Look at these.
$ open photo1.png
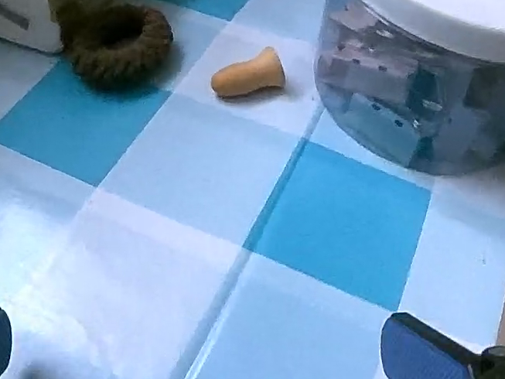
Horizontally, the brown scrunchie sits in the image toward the left.
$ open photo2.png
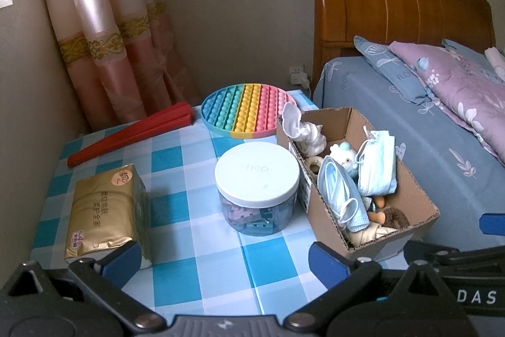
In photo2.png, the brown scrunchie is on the right.
